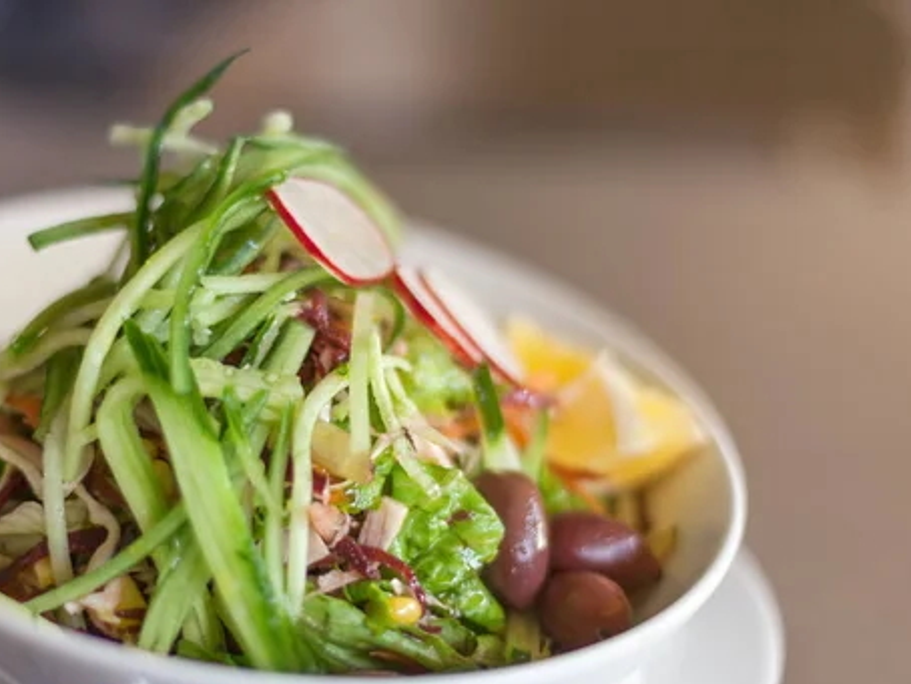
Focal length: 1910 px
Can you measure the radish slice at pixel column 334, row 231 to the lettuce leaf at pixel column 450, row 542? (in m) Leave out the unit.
0.065

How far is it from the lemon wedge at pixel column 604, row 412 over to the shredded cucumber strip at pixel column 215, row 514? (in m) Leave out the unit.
0.119

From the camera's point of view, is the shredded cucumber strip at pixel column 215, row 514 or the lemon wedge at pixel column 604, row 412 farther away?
lemon wedge

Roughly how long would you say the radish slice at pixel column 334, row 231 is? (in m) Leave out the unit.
0.027

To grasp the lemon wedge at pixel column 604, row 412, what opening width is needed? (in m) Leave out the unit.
0.025

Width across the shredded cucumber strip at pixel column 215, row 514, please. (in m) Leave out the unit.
0.009

